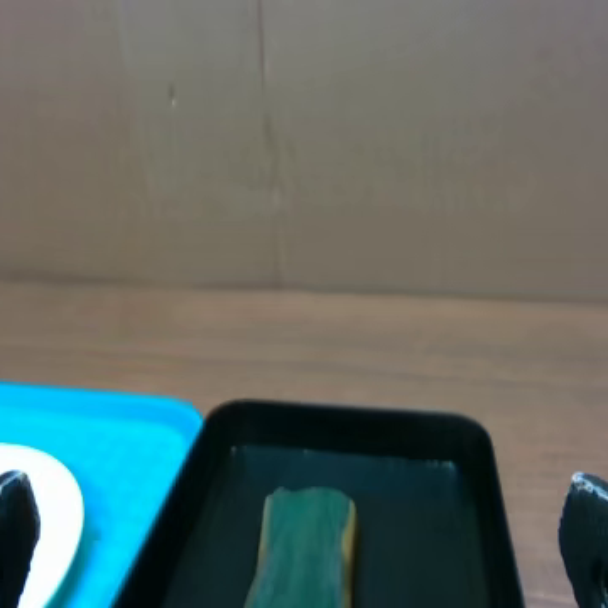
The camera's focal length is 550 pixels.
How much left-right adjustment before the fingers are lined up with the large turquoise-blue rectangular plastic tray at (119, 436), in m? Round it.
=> I'd say 0.14m left.
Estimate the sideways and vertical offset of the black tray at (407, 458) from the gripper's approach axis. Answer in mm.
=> It's 76mm right and 183mm down in the gripper's frame.
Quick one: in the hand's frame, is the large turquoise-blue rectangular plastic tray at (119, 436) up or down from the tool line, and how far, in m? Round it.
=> You'd move 0.20m down.
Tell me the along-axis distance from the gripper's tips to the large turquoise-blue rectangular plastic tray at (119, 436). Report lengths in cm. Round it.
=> About 27cm along the axis.
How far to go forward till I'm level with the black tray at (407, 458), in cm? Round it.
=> Still 23cm.
